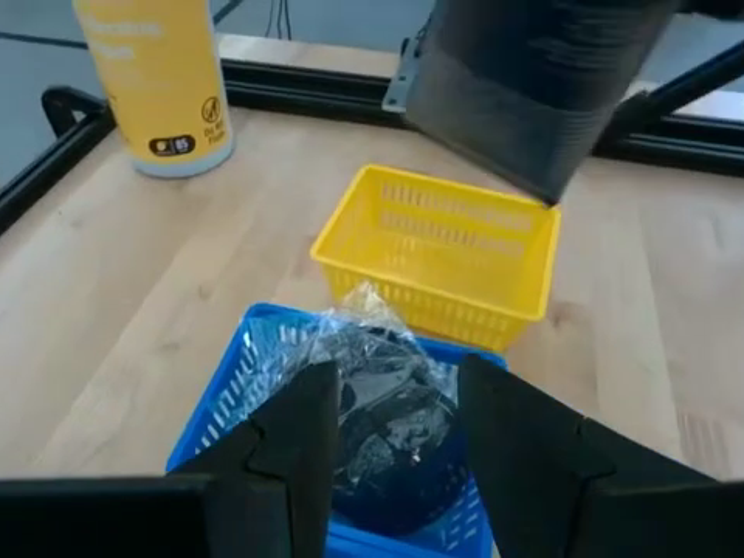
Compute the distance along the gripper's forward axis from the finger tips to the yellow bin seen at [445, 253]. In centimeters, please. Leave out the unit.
28.9
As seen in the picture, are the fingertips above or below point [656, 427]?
above
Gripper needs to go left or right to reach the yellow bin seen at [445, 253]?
right
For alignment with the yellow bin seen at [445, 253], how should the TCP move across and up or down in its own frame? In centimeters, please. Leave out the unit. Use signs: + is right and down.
[6.6, 5.8]
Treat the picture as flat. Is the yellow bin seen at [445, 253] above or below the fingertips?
above
